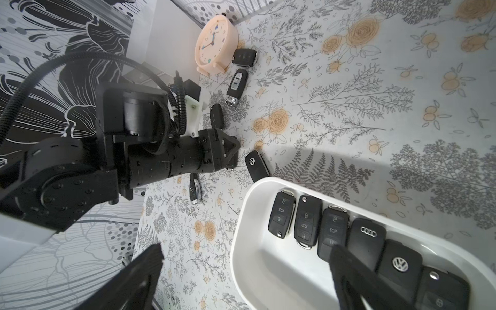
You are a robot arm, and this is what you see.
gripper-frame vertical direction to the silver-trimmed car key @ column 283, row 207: Down
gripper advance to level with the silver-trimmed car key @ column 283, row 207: 14.6 cm
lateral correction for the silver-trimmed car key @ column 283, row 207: Right
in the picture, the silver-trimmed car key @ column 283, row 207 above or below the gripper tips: Above
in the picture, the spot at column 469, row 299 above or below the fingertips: Below
